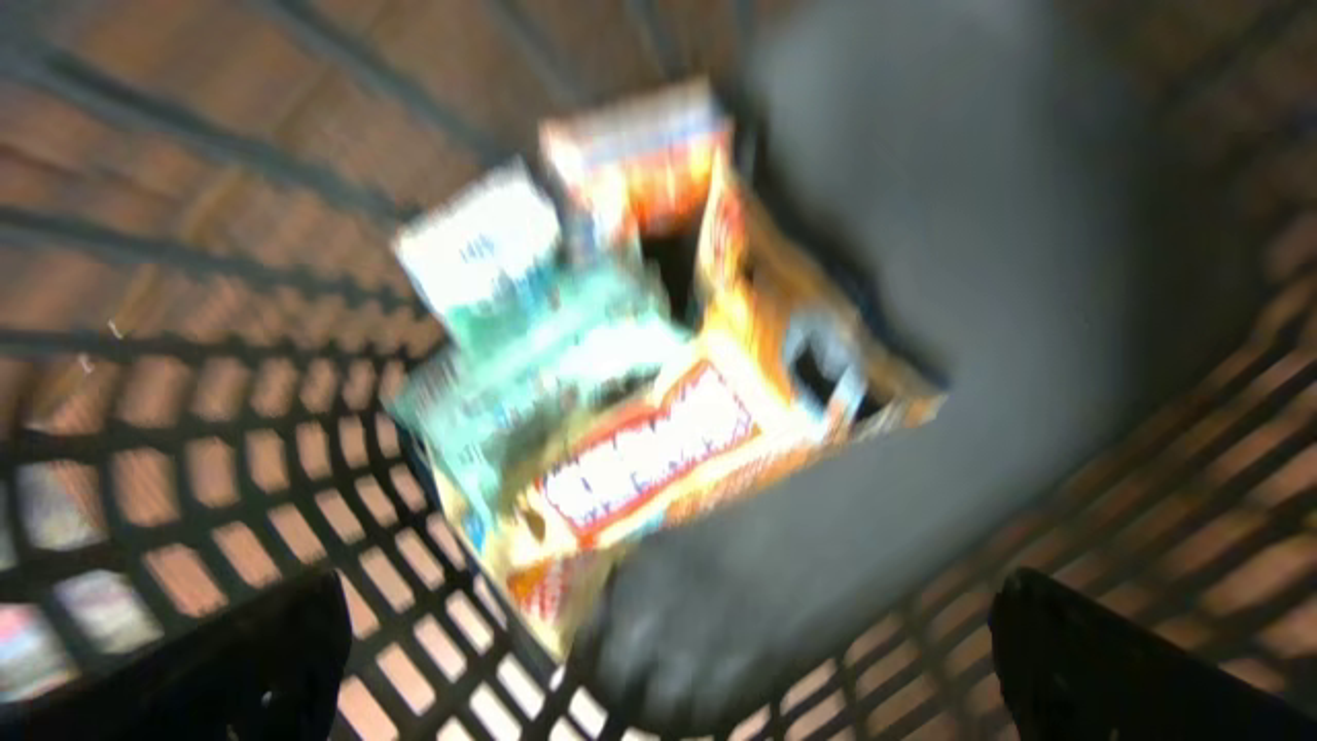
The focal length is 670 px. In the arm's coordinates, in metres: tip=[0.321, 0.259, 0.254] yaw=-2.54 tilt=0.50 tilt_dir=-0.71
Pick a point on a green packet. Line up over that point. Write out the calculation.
Green packet: at (486, 404)
Where the gripper would land: (721, 464)
Offset right in the picture ≈ -0.101 m
Offset up in the picture ≈ 0.023 m
Picture right, in the arm's axes = (cos(yaw), sin(yaw)) = (cos(-2.54), sin(-2.54)) = (-0.824, -0.566)
Picture up, in the arm's axes = (-sin(yaw), cos(yaw)) = (0.566, -0.824)
Move = offset right × picture right + offset up × picture up = -0.101 × (-0.824, -0.566) + 0.023 × (0.566, -0.824) = (0.096, 0.038) m
New position = tip + move = (0.321, 0.259) + (0.096, 0.038) = (0.417, 0.297) m
Length of the move = √(0.096² + 0.038²) = 0.103 m
Lined up to begin with (within 0.02 m)? 0.103 ≥ 0.02, so no
